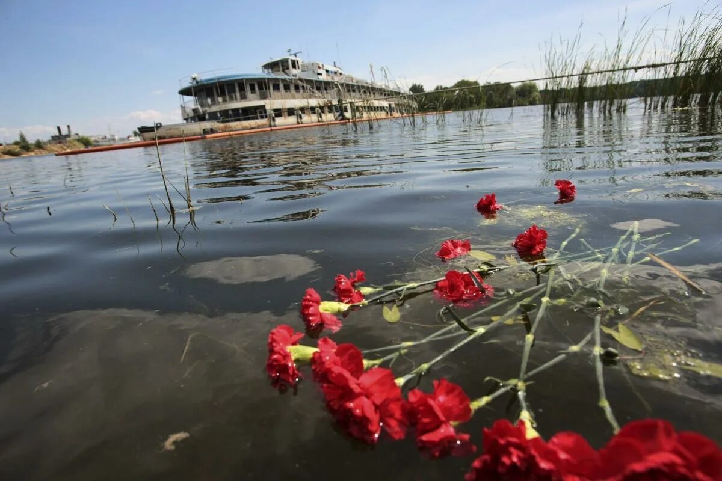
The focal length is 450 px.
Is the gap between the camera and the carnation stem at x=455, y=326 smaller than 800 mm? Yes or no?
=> yes
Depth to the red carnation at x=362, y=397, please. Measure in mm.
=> ~401 mm
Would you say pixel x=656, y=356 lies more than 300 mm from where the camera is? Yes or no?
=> yes
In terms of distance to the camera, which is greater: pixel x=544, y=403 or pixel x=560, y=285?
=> pixel x=560, y=285
